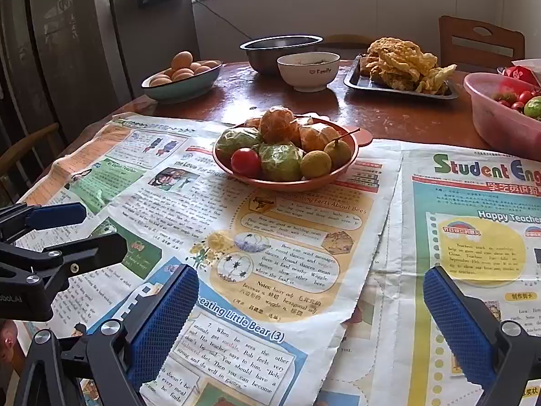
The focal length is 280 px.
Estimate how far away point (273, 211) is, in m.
0.249
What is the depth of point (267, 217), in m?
0.243
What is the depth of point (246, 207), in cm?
25.4
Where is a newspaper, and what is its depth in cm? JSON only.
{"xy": [281, 264], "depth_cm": 20.1}
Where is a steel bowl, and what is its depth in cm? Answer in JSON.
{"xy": [263, 53], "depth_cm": 52.8}
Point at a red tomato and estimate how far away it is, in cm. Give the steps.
Location: (246, 161)
Edges: (230, 162), (260, 162)
Size in pixels = 260 − 230 = 30 px
Real size ≈ 2.8 cm
Distance from the camera = focal length × real size ÷ size in pixels = 280 × 2.8 ÷ 30 = 26.1 cm
